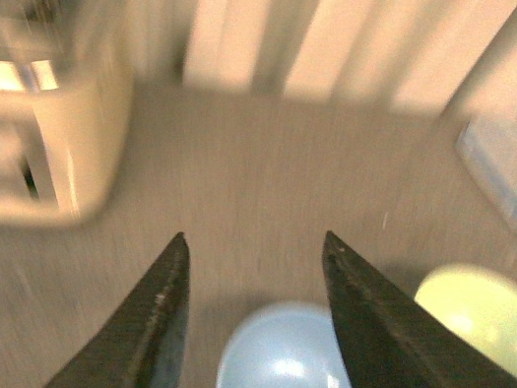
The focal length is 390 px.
<question>to point at the green bowl @ column 480, row 315 how must the gripper move in left right and up down
Measure in meters.</question>
<answer>Shift it 0.236 m to the right and 0.231 m down.</answer>
<question>How far forward until the jaws are level with the green bowl @ column 480, row 315, in meters?</question>
<answer>0.161 m from the fingertips.</answer>
